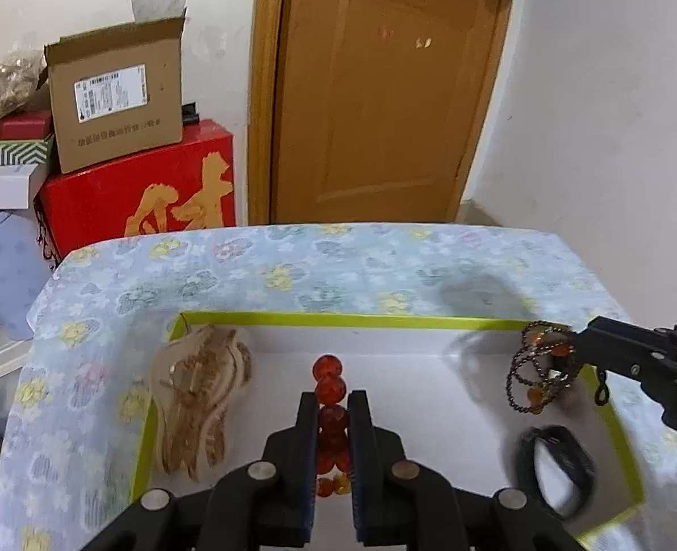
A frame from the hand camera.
Not the pixel distance, the real one: how far is the point at <521, 261> from the point at <509, 429>?
=> 220 mm.
camera to the point at <509, 429> distance pls
=> 188 mm.
Camera distance of the point at <471, 523>?
=> 58 mm.
Can you see whether the point at <575, 272> or the point at <417, 432> is farther from the camera?
=> The point at <575, 272>.
